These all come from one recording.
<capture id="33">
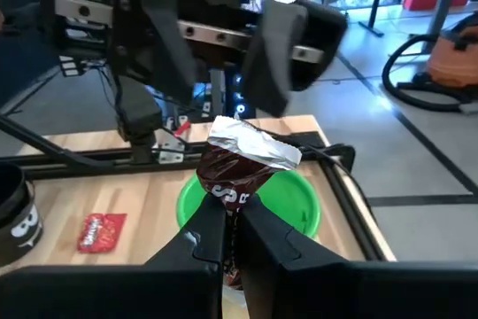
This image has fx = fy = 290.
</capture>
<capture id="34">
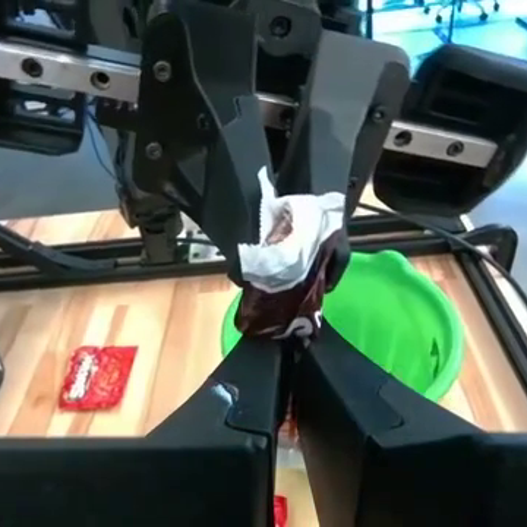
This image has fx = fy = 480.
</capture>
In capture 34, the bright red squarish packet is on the left.
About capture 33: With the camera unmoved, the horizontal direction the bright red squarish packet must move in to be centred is right.
